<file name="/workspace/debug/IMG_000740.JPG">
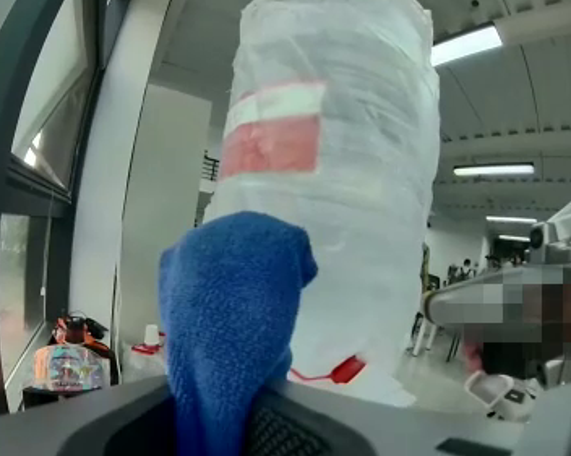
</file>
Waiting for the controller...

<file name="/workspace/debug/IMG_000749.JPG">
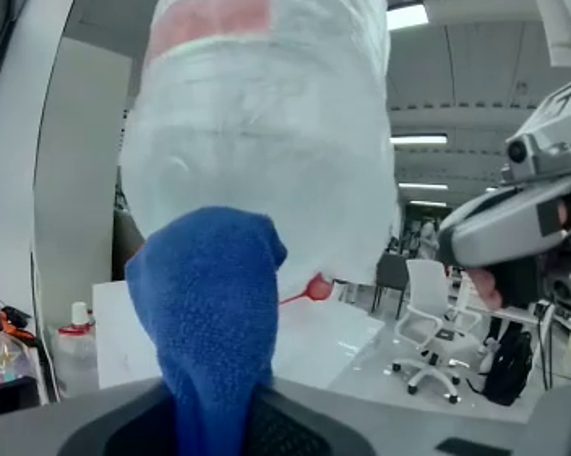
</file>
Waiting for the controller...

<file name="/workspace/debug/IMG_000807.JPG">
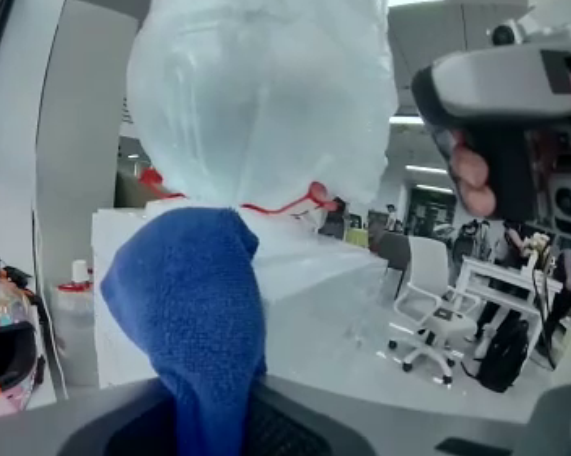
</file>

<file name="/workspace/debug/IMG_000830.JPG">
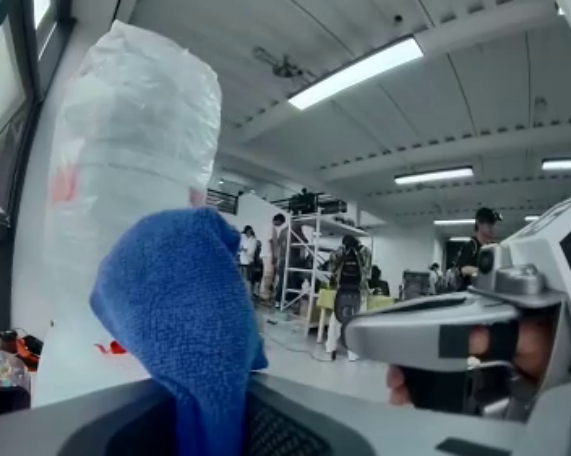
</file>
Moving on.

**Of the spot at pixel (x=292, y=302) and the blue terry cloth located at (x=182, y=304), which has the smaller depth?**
The blue terry cloth located at (x=182, y=304).

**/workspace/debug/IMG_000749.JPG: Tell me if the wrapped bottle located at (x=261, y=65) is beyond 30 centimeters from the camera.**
No.

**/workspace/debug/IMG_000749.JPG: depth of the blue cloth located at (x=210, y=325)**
7.9 centimeters.

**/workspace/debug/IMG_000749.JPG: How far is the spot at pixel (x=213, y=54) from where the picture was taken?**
14.7 centimeters.

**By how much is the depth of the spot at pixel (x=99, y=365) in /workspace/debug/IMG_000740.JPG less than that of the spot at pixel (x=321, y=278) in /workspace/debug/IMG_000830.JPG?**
348.8 centimeters.

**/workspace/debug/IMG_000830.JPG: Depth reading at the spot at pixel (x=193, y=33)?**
170.7 centimeters.

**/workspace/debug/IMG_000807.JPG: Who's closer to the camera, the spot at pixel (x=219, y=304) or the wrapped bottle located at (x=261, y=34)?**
The spot at pixel (x=219, y=304).

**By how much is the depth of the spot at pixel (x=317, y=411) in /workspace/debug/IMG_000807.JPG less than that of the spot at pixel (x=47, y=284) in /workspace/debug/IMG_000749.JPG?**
67.8 centimeters.

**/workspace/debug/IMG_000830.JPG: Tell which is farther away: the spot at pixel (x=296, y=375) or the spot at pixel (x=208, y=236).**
The spot at pixel (x=296, y=375).

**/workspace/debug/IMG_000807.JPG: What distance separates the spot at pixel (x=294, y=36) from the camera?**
14.9 centimeters.

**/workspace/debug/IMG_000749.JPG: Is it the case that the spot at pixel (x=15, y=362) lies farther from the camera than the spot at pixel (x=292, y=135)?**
Yes.

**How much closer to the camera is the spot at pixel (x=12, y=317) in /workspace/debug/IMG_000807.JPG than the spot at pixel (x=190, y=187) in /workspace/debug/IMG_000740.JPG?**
105.0 centimeters.

